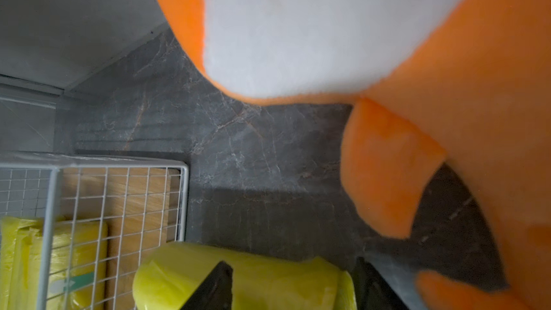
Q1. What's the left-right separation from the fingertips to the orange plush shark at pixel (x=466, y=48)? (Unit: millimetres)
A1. right 35 mm

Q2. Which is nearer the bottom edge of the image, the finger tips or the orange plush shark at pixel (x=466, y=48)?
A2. the finger tips

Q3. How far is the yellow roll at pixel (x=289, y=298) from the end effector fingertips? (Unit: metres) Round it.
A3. 0.01 m

